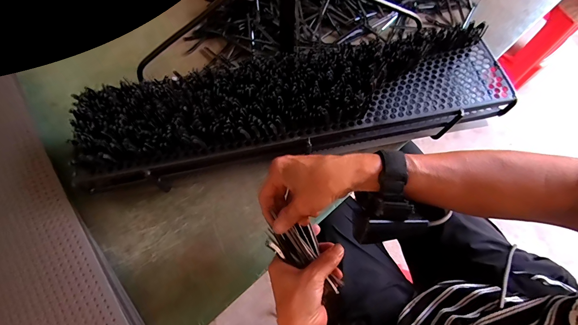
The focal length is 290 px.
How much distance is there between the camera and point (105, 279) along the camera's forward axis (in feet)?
1.232

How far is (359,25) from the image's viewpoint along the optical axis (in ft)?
1.833

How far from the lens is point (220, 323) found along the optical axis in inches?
35.56

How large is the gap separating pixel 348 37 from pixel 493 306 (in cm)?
46.9

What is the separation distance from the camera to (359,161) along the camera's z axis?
0.290 metres

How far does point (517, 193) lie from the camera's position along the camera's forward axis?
27.6 centimetres

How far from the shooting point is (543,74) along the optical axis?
124.5cm

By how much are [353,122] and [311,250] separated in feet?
0.582

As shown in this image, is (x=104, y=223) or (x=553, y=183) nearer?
(x=553, y=183)

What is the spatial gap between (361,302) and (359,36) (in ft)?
1.524

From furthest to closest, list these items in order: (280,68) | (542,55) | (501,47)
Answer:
(542,55) > (501,47) > (280,68)

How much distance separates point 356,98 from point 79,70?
515 millimetres

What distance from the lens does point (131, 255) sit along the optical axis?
421 millimetres

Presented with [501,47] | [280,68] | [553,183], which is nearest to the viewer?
[553,183]

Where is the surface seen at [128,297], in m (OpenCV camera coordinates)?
(-0.217, 0.182, 0.398)

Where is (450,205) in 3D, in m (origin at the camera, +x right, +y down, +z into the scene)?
(0.165, 0.044, 0.301)

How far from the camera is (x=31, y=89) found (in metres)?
0.509

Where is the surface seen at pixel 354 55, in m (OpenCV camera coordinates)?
(0.090, -0.147, 0.405)

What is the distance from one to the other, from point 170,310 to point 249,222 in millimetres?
152

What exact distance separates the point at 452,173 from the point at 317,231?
6.78 inches

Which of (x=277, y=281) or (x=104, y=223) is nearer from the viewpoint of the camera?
(x=277, y=281)

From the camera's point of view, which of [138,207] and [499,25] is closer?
[138,207]

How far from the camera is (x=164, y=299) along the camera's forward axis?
1.297 feet
